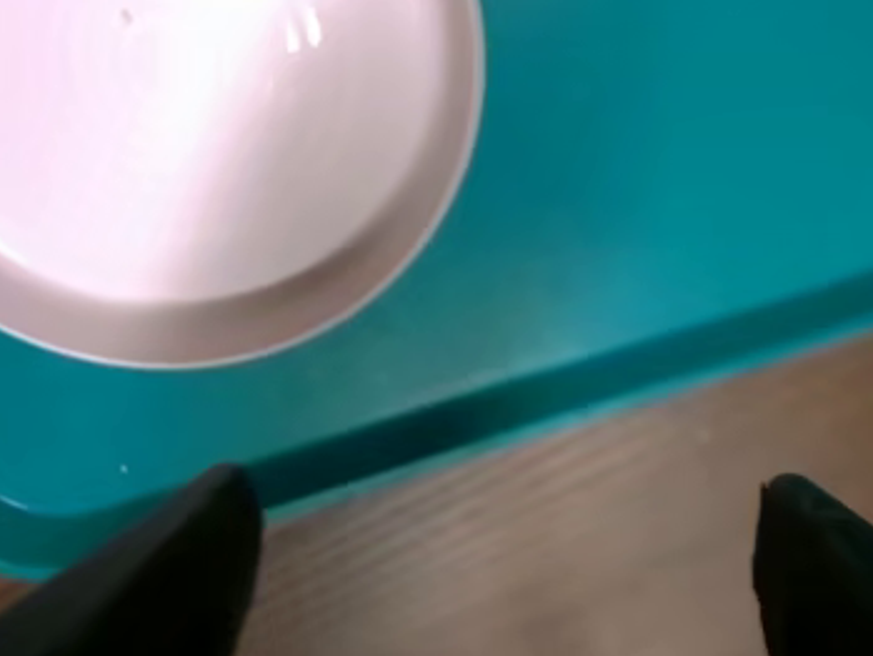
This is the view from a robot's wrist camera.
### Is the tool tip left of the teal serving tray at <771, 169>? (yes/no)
yes

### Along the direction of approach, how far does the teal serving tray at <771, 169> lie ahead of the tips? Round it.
Something like 20 centimeters.

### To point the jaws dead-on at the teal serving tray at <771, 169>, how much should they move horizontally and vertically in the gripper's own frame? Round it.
You'd move 9 centimeters to the right and 4 centimeters down.

